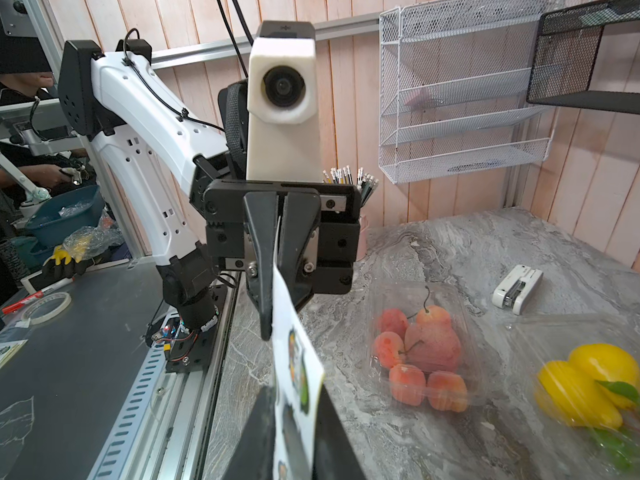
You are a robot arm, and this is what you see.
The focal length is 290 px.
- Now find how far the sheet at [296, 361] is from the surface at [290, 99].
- 13.3 cm.
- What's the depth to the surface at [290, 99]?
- 15.9 cm.
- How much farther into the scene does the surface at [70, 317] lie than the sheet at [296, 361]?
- 51.5 cm.
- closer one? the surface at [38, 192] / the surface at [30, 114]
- The surface at [30, 114].
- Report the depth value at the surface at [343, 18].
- 60.7 cm.
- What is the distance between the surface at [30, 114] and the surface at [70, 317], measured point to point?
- 51.3 cm.
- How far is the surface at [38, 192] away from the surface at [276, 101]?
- 108.1 cm.
